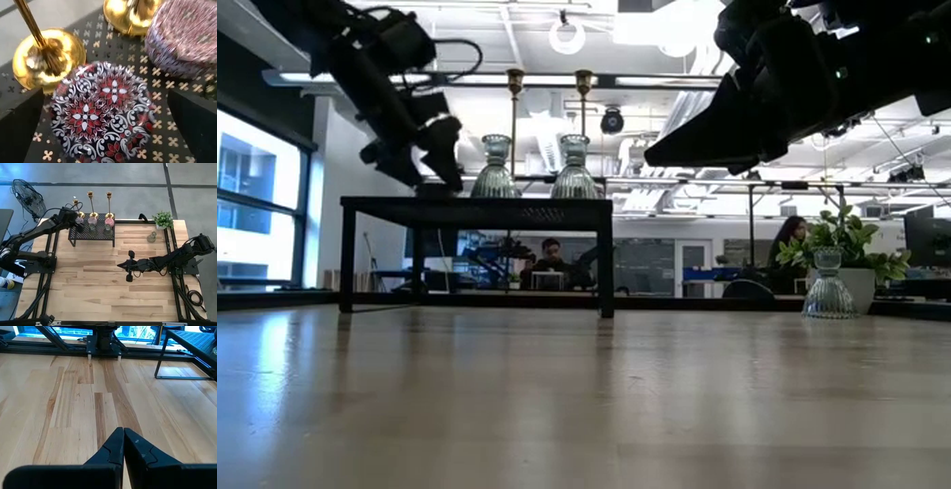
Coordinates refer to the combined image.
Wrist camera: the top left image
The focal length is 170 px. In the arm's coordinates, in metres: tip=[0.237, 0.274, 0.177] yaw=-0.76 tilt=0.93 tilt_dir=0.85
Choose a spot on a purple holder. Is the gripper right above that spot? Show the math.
Purple holder: at (193, 32)
Going straight down, the gripper lands at: (106, 99)
Offset right in the image ≈ 0.063 m
Offset up in the image ≈ 0.044 m
Image right, in the arm's axes = (cos(yaw), sin(yaw)) = (cos(-0.76), sin(-0.76)) = (0.725, -0.689)
Image up, in the arm's axes = (-sin(yaw), cos(yaw)) = (0.689, 0.725)
Move = offset right × image right + offset up × image up = 0.063 × (0.725, -0.689) + 0.044 × (0.689, 0.725) = (0.076, -0.012) m
New position = tip + move = (0.237, 0.274) + (0.076, -0.012) = (0.313, 0.262) m
Length of the move = √(0.076² + (-0.012)²) = 0.077 m
Lined up (within 0.02 m)? 0.077 ≥ 0.02, so no
